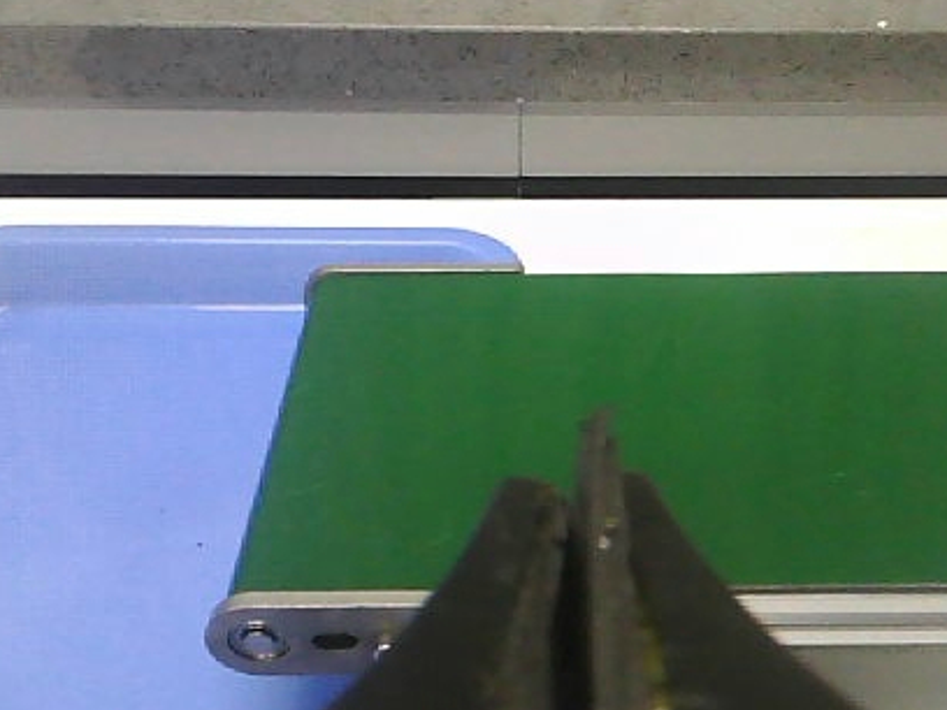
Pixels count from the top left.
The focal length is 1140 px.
fingertips to the blue tray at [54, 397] along approach axis (millimetres) = 319
the blue tray lateral offset from jaws (millimetres; count left as positive) = 200
